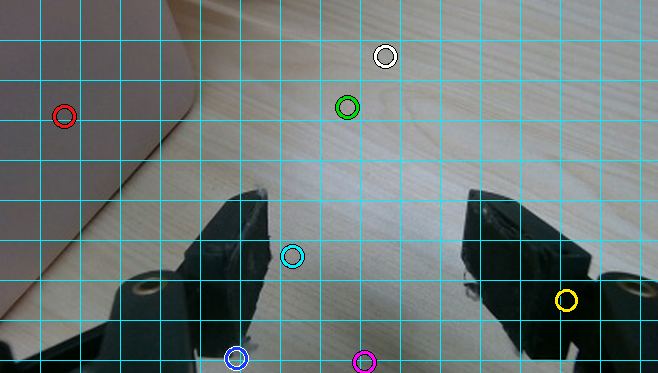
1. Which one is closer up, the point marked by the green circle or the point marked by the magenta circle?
The point marked by the magenta circle
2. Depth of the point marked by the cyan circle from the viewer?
141 mm
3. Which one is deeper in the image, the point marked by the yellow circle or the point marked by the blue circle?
The point marked by the blue circle
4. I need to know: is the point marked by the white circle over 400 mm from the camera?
Nope
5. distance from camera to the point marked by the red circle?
116 mm
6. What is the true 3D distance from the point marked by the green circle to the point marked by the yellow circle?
128 mm
